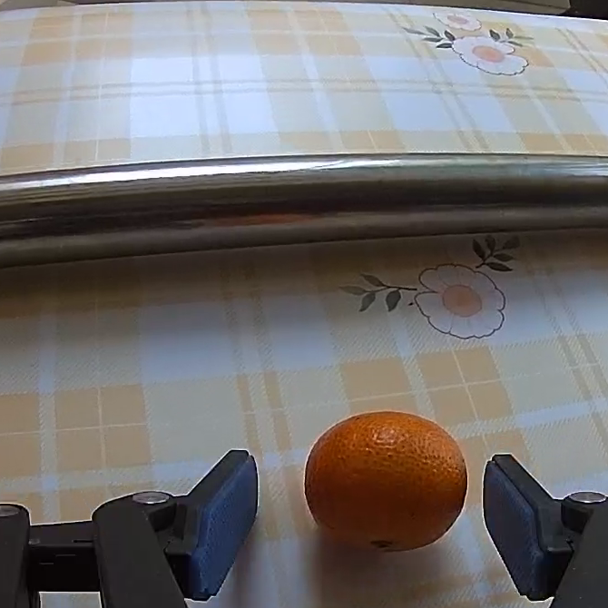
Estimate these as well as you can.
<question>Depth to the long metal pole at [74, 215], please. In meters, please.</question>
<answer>0.180 m</answer>
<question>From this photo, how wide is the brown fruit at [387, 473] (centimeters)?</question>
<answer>3.6 cm</answer>
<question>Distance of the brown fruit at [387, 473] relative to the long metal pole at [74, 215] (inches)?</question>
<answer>4.5 in</answer>
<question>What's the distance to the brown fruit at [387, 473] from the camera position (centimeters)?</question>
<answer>14.4 cm</answer>
